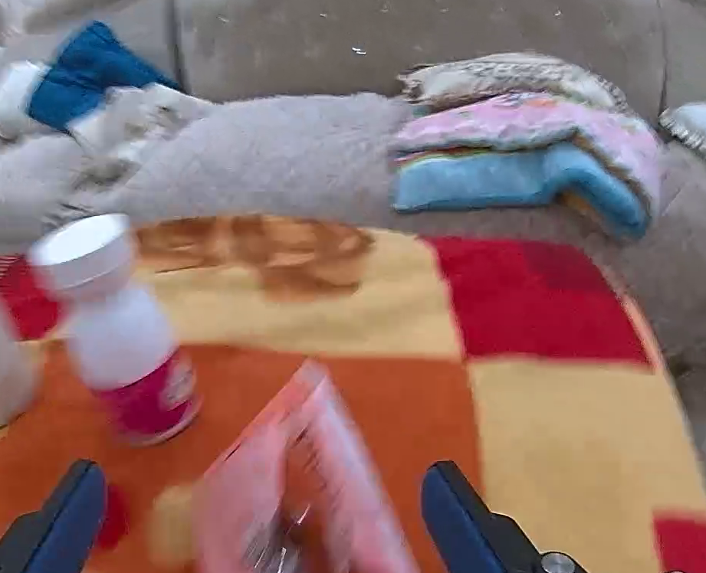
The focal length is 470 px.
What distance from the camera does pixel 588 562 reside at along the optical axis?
0.498ft

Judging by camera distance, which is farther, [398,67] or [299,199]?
[398,67]

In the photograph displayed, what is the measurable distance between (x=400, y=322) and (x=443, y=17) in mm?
1141

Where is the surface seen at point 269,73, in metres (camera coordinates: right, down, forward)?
(-0.219, -0.638, 1.289)

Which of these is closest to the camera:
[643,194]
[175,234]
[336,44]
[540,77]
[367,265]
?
[367,265]

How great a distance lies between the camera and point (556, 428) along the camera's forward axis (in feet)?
0.69

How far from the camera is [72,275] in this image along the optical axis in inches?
6.39

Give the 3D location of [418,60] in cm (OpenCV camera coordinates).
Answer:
(20.4, -62.0, 119.2)

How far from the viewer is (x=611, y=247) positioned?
29.35 inches

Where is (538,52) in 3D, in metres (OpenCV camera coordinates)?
(0.532, -0.640, 1.114)

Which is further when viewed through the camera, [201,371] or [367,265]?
[367,265]

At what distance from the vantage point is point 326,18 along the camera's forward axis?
117.2 centimetres

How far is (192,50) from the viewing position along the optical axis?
1.31 meters

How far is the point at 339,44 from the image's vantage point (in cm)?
120.8

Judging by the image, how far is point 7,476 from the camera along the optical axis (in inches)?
7.21

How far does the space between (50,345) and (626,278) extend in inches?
34.23

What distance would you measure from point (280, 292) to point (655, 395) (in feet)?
0.80

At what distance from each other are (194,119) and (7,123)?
888 millimetres

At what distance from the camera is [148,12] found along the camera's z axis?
1309 mm

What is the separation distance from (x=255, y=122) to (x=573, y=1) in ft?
3.10

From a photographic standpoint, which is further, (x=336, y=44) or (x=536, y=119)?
(x=336, y=44)

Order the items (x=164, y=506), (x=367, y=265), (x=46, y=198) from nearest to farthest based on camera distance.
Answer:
1. (x=164, y=506)
2. (x=367, y=265)
3. (x=46, y=198)

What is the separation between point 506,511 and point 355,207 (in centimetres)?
66.5
